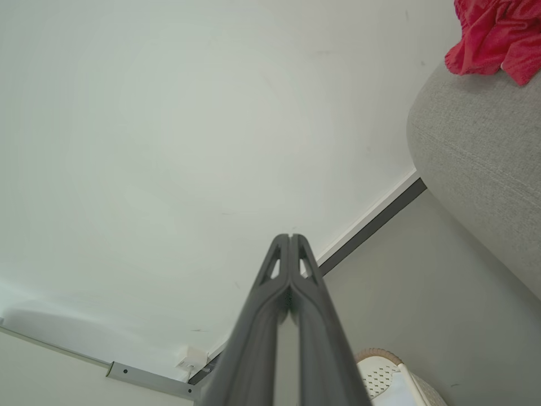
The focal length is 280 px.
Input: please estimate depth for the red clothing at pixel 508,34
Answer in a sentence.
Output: The depth of the red clothing at pixel 508,34 is 209 mm.
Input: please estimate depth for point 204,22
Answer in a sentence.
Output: The depth of point 204,22 is 540 mm.
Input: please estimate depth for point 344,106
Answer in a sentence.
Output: The depth of point 344,106 is 617 mm.
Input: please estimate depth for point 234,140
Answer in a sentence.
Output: The depth of point 234,140 is 651 mm.
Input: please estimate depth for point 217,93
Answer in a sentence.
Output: The depth of point 217,93 is 603 mm.
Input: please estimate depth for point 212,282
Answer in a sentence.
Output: The depth of point 212,282 is 873 mm.
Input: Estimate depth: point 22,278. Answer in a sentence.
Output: Seen from the camera, point 22,278 lies at a depth of 843 mm.
